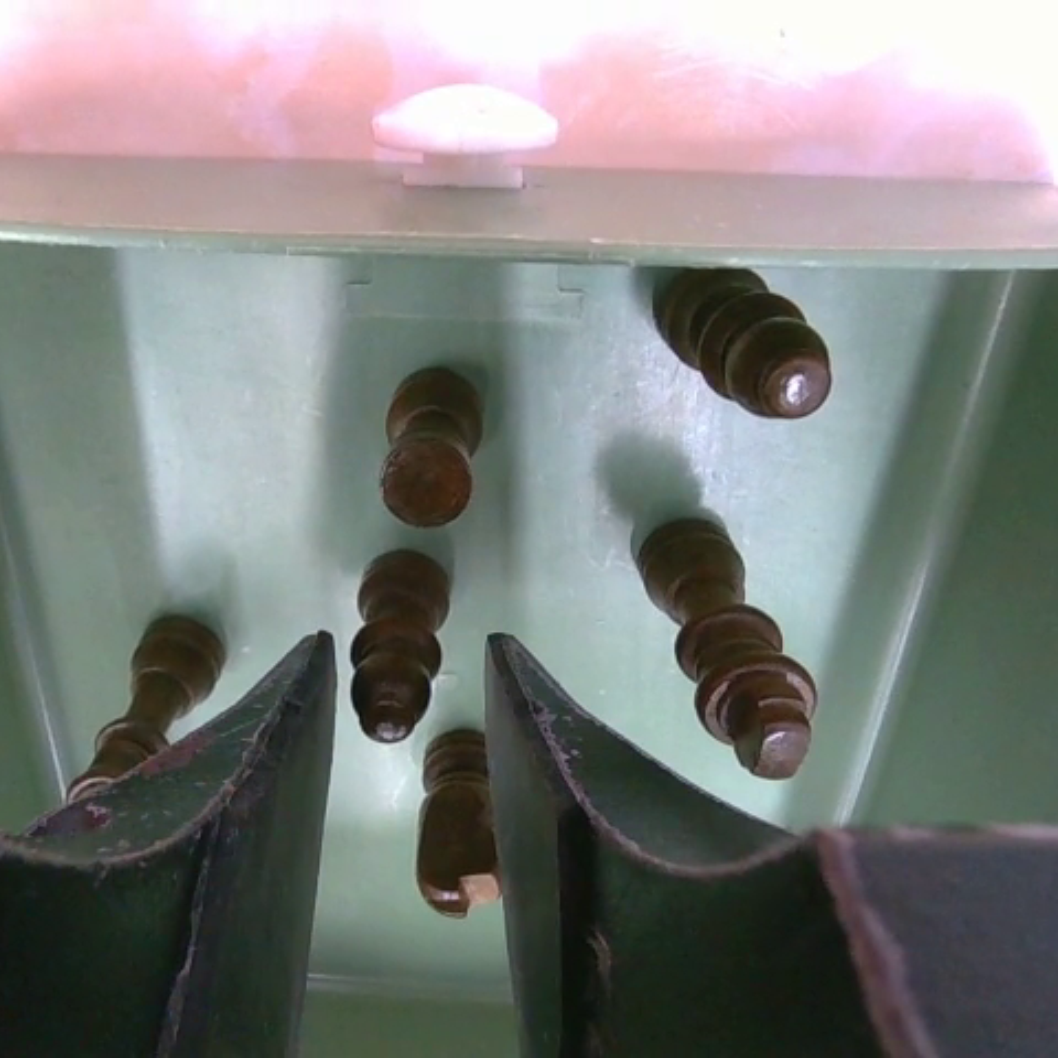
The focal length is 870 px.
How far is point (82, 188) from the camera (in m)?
0.096
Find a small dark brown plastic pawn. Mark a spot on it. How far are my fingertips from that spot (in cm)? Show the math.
Where the fingertips would meet: pixel (410, 653), depth: about 14.9 cm
Small dark brown plastic pawn: pixel (757, 695), depth: about 11.5 cm
Forward = object depth - fingertip depth = 11.5 - 14.9 = -3.4 cm
Right of the fingertips: about 4.7 cm
Down from the fingertips: about 0.1 cm
Straight-line distance = sqrt(forward^2 + right^2 + down^2) = sqrt((-3.4)^2 + 4.7^2 + 0.1^2) = 5.8 cm
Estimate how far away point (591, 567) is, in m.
0.163
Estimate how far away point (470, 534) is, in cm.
16.1
